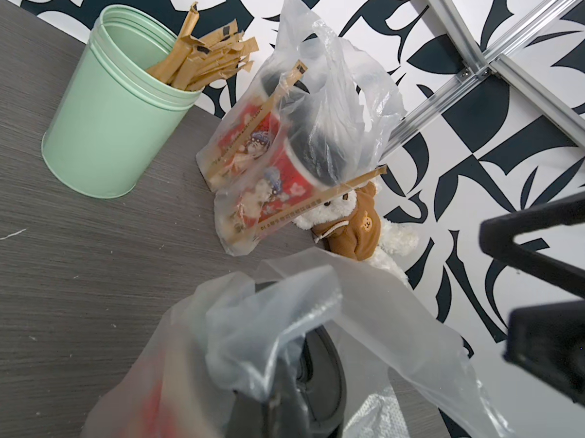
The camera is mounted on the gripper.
Where should a text box go to avoid covering the mint-green cup, right or left?
right
If you stood in front of the camera looking at it, would the mint-green cup be on your left?
no
